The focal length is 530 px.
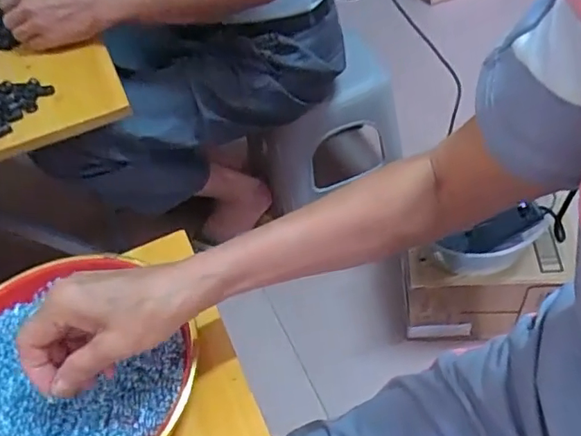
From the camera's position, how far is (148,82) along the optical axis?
0.813 metres

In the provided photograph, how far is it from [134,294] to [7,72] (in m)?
0.559

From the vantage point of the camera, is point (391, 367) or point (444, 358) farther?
point (391, 367)

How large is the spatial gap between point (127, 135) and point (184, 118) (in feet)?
0.280

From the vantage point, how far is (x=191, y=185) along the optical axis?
936 millimetres

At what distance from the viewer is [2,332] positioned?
16.93 inches

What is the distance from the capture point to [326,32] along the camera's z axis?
33.96 inches

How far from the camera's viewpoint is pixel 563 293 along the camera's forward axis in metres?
0.472

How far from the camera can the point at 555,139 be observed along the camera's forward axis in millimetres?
270

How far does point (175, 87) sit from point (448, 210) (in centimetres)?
54.6

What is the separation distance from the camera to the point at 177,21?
743 mm

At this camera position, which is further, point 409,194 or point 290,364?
point 290,364

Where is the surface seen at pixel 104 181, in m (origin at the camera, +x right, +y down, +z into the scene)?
(-0.295, -0.055, 0.860)

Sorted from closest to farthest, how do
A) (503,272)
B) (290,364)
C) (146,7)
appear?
1. (146,7)
2. (503,272)
3. (290,364)

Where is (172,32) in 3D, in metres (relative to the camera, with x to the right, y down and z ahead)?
(-0.170, -0.267, 0.795)

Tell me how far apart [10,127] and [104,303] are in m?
0.426

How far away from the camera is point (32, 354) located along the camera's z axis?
33.8 centimetres

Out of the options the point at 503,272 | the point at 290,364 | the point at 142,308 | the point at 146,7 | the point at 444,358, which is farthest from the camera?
the point at 290,364

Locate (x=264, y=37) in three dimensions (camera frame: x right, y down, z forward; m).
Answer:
(-0.037, -0.266, 0.807)

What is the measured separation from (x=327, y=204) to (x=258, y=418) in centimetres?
16.6

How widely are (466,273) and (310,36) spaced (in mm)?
445

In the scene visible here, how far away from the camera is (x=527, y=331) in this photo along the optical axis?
47.2 cm

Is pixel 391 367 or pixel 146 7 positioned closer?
pixel 146 7
